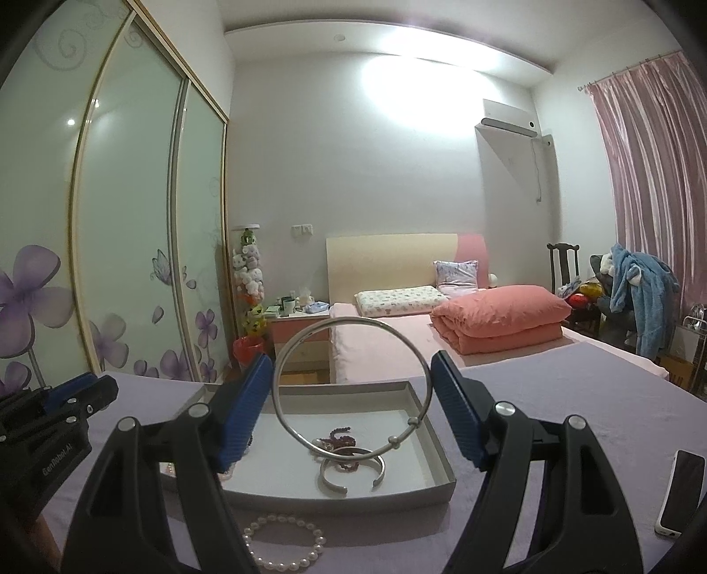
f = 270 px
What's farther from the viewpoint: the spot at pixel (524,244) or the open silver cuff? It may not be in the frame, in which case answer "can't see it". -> The spot at pixel (524,244).
